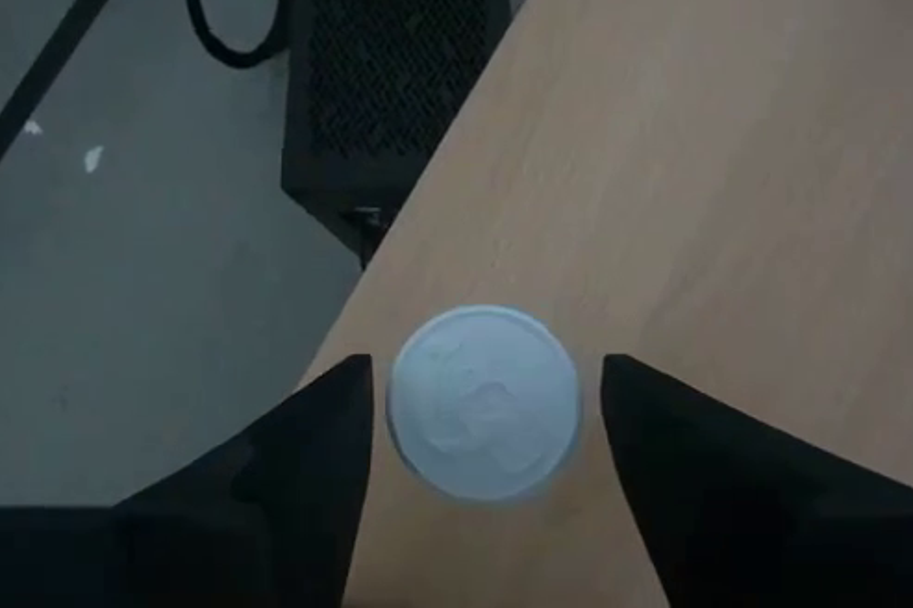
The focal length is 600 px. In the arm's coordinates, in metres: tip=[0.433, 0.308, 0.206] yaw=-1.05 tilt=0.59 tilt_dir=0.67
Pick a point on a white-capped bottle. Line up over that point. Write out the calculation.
White-capped bottle: at (484, 403)
Spot straight below the gripper: (490, 384)
Error right in the picture ≈ -0.001 m
Error up in the picture ≈ -0.003 m
Picture right, in the arm's axes = (cos(yaw), sin(yaw)) = (cos(-1.05), sin(-1.05)) = (0.498, -0.867)
Picture up, in the arm's axes = (-sin(yaw), cos(yaw)) = (0.867, 0.498)
Move = error right × picture right + error up × picture up = -0.001 × (0.498, -0.867) + (-0.003) × (0.867, 0.498) = (-0.003, -0.001) m
Goal = tip + move = (0.433, 0.308) + (-0.003, -0.001) = (0.430, 0.307) m
Distance to move = √((-0.003)² + (-0.001)²) = 0.003 m
Lined up before moving (within 0.02 m)? 0.003 < 0.02, so yes
